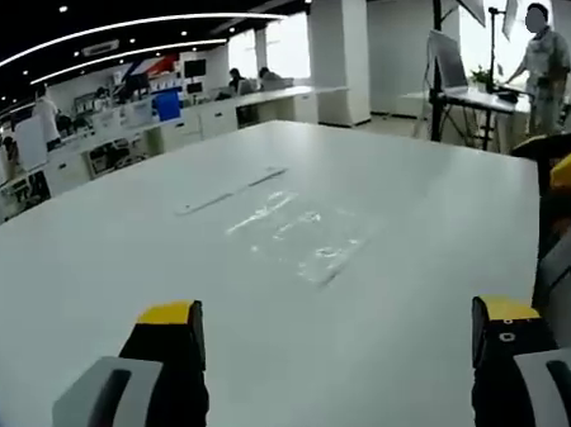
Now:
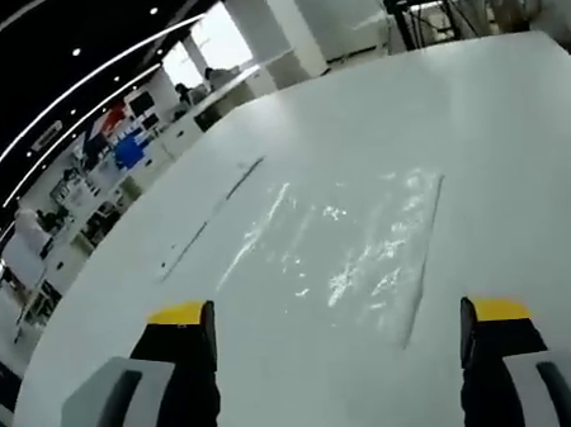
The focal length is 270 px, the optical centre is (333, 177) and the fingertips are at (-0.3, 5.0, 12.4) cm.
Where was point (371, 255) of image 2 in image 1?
[325, 251]
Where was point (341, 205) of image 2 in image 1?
[324, 218]
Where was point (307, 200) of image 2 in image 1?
[305, 209]
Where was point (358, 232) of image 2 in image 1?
[326, 236]
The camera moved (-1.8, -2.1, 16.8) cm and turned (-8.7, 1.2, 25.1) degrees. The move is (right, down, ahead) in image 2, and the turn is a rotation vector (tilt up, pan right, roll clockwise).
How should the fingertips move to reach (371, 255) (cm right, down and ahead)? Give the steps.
Same point in image 1: (325, 251)
Lens distortion: small
Without the rotation = (325, 251) rotated by (8.7, -1.2, -25.1) degrees = (342, 207)
Disparity in y = 207 - 255 = -48 px
Pixels from centre = 207 - 177 = 30 px
Depth = (focal length * move down - pixels from centre * move ahead) / disparity = (270 * (-2.1) - 30 * 16.8) / (-48) = (-567 - 504) / (-48) = -1071 / (-48) = 22.3 cm
Right of the camera ≈ 3.2 cm
Down from the camera ≈ 6.7 cm
From the fingertips = (right, down, depth) - fingertips = (3.2, 6.7, 22.3) - (-0.3, 5.0, 12.4) = (3.5, 1.7, 9.9) cm
Between the fingers? no
